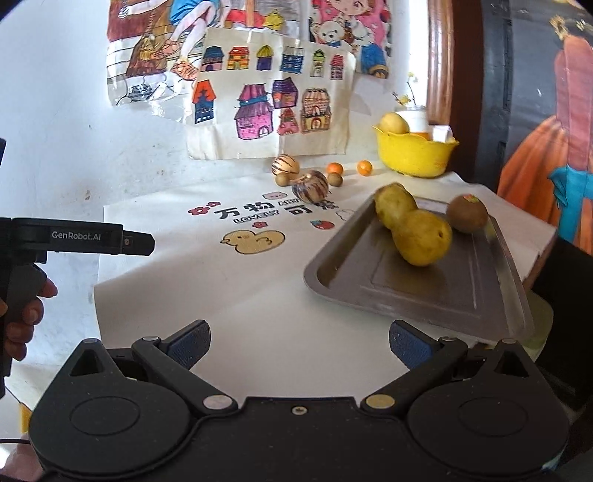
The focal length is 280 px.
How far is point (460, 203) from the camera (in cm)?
32.0
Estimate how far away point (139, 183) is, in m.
0.43
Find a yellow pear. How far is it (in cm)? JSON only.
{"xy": [423, 236], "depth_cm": 23.7}
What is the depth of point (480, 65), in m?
0.56
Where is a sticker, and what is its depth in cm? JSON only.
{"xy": [245, 241], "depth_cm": 30.6}
